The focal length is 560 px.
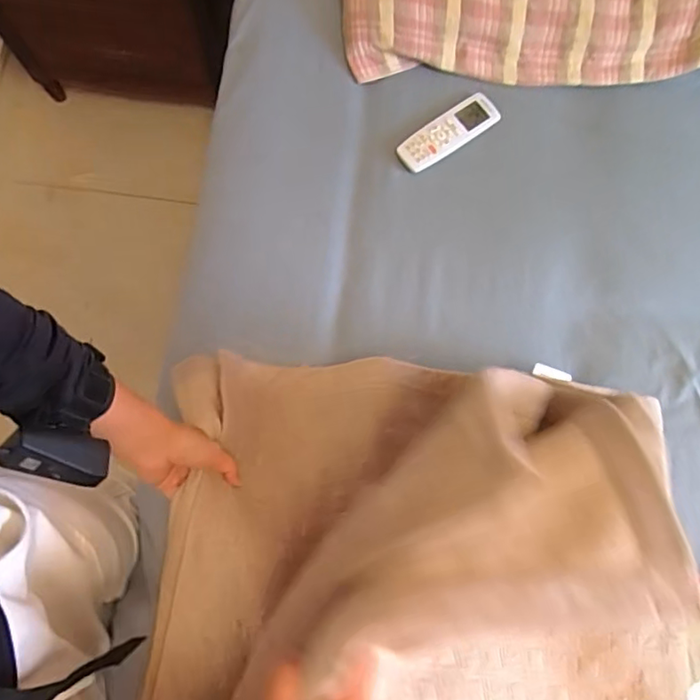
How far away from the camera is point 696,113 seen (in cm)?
81.2

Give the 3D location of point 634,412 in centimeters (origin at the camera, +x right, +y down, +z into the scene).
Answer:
(24.0, 5.3, 47.3)

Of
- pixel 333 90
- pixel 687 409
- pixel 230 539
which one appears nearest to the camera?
pixel 230 539

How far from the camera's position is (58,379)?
40.2 centimetres

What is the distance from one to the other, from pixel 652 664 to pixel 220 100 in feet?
3.01

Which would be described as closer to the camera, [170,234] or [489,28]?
[489,28]

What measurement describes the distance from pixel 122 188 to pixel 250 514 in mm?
1075

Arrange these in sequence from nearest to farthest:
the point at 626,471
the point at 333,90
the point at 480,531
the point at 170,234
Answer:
the point at 480,531 → the point at 626,471 → the point at 333,90 → the point at 170,234

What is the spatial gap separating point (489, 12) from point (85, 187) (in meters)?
1.02

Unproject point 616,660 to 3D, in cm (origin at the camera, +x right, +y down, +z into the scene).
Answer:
(28.2, 32.9, 59.4)

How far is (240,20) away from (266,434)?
0.62m

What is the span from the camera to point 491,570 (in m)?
0.36

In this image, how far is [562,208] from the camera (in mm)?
791

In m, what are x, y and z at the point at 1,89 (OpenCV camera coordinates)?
(-0.811, -0.607, 1.306)

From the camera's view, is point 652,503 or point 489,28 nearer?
point 652,503

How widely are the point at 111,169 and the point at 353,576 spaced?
4.205 feet

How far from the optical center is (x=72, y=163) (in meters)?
1.35

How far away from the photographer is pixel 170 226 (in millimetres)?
1333

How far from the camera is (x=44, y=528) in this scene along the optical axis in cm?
42.3

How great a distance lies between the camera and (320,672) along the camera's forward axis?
0.34 metres

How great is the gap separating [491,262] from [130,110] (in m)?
1.07

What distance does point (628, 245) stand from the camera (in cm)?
78.4

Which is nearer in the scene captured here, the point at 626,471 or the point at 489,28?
the point at 626,471
